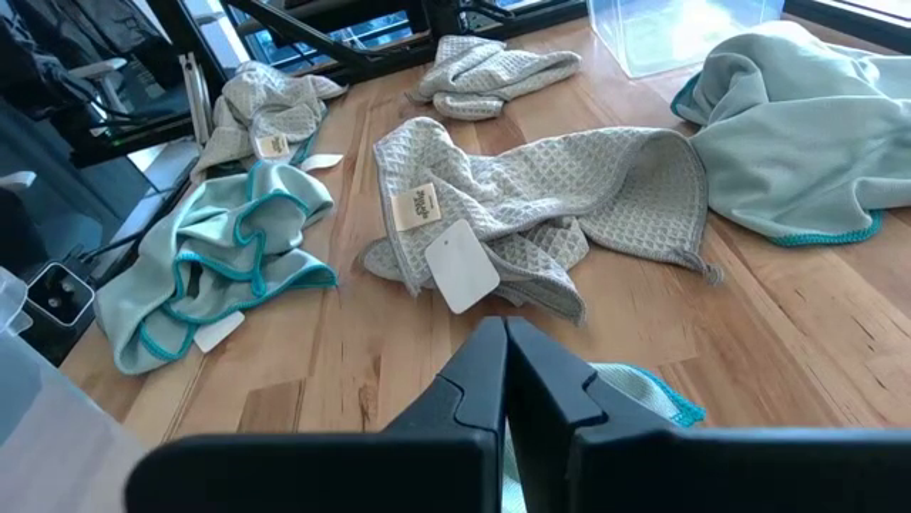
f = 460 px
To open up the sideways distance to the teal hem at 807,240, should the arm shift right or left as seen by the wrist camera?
left
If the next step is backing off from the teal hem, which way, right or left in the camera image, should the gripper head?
left
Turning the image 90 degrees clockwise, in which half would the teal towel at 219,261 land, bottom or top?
top
